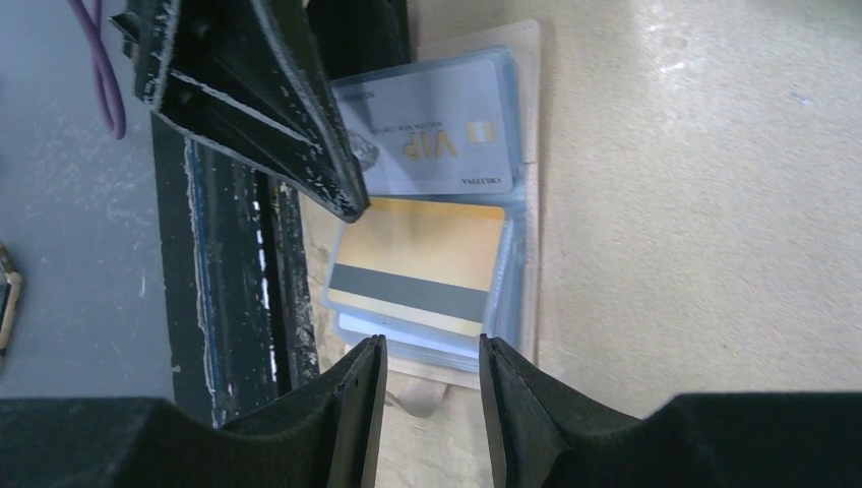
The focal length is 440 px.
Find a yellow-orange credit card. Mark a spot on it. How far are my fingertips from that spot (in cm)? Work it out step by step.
Where the fingertips would meet: pixel (431, 357), depth ≈ 14.6 cm
Yellow-orange credit card: pixel (414, 264), depth ≈ 19.8 cm
Forward = object depth - fingertip depth = 19.8 - 14.6 = 5.2 cm
Right of the fingertips ≈ -0.9 cm
Down from the fingertips ≈ -2.9 cm
Distance = √(forward² + right² + down²) = √(5.2² + (-0.9)² + (-2.9)²) = 6.0 cm
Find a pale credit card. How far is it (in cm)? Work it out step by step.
Position in the image: (423, 114)
Opposite edges: (420, 63), (440, 194)
Size in pixels = √((440 - 420)² + (194 - 63)²) = 133 px
Physical size ≈ 5.7 cm
Depth = focal length × physical size / size in pixels = 440 × 5.7 / 133 = 18.9 cm
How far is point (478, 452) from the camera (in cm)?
20.6
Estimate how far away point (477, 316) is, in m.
0.18
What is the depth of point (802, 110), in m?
0.14
